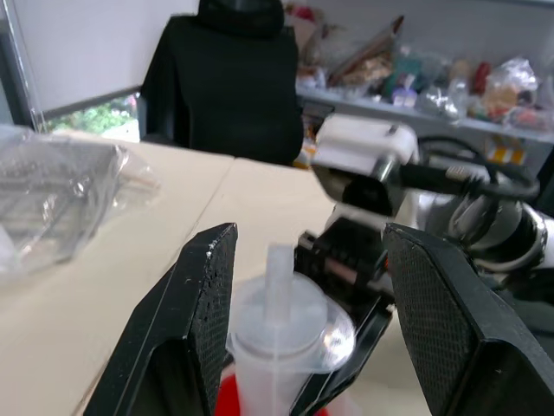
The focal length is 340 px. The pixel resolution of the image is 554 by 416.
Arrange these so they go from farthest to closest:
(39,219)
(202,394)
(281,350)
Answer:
(39,219) > (281,350) > (202,394)

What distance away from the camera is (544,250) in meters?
0.289

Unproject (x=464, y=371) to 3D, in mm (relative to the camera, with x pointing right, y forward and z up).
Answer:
(34, 61, -30)

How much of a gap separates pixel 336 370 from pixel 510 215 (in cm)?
21.3

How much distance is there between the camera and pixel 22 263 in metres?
0.345

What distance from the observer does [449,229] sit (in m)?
0.267

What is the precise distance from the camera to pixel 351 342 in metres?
0.136

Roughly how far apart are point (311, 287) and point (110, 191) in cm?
39.9

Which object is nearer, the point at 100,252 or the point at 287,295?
the point at 287,295

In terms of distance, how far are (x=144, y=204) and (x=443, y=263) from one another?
0.476 meters

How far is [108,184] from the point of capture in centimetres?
45.1

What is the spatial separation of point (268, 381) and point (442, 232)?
19.8 centimetres

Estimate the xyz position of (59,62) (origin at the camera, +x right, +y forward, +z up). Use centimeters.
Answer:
(-59.0, 91.1, 39.5)

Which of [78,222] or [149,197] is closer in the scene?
[78,222]

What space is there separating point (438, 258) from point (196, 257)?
0.053m

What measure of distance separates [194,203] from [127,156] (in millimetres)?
119

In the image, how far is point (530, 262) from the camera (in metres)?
0.290

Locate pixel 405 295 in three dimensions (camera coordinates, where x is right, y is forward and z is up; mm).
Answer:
(33, 86, -22)

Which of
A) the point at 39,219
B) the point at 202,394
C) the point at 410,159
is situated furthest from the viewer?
the point at 39,219

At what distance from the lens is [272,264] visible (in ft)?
0.434

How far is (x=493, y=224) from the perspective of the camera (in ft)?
0.866

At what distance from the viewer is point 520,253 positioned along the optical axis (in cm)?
28.4

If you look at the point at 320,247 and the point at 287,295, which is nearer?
the point at 287,295
